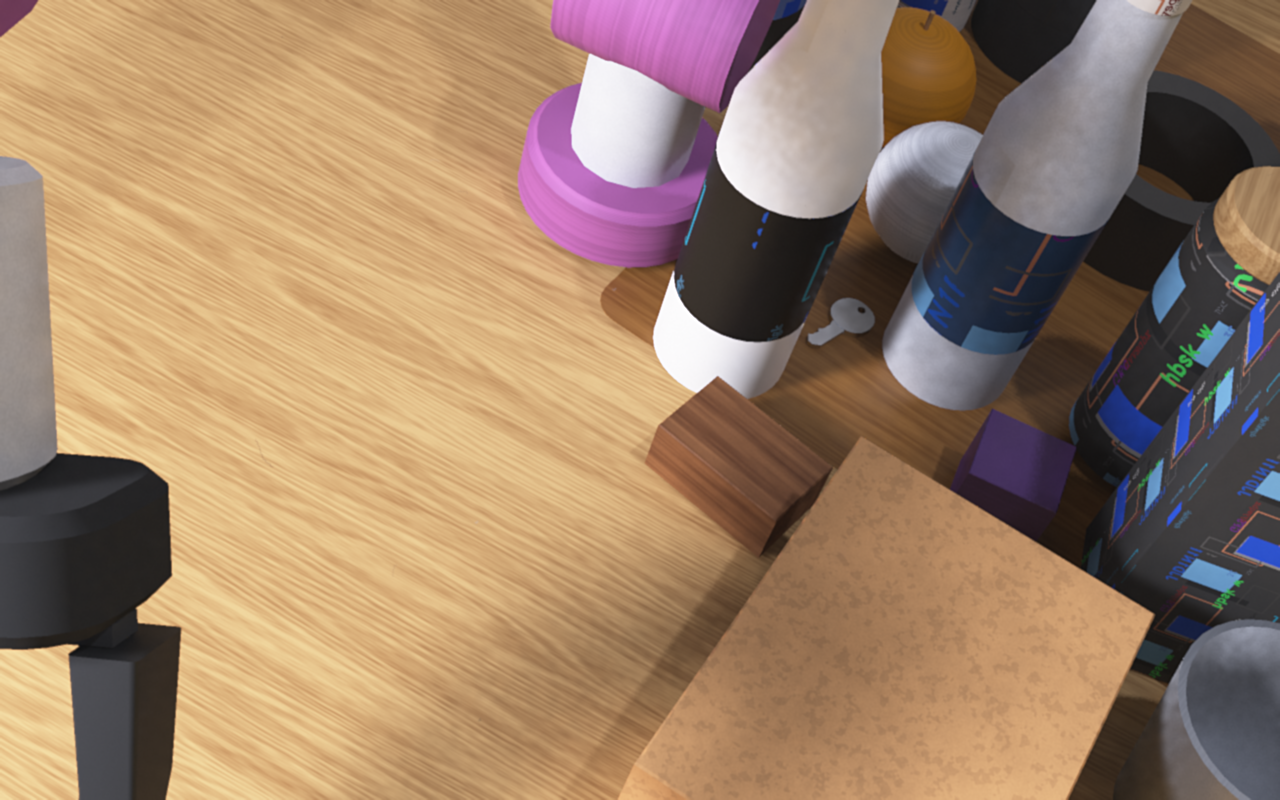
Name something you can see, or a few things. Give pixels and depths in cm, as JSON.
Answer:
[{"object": "block", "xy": [1014, 473], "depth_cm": 69.1}]

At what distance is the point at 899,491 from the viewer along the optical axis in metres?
0.619

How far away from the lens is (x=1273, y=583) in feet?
2.061

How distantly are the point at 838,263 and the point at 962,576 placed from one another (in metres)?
0.235

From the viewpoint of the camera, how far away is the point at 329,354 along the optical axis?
27.74 inches

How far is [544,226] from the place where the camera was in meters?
0.763

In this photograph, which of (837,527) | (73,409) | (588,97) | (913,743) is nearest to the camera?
(913,743)

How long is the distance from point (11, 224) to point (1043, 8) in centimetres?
63.8

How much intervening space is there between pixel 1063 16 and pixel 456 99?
1.035 feet

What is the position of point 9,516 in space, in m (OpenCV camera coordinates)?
(-0.131, 0.024, 0.353)

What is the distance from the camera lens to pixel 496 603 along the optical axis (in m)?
0.649

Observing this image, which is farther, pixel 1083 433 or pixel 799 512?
pixel 1083 433

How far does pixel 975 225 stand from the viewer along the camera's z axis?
26.96 inches

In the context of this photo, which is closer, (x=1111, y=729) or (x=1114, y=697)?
(x=1114, y=697)

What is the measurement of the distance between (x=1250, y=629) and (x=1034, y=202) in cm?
17.9

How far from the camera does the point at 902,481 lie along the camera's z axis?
0.622 m

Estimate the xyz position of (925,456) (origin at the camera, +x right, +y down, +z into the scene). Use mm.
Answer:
(124, 25, 738)

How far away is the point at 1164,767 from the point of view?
0.601m
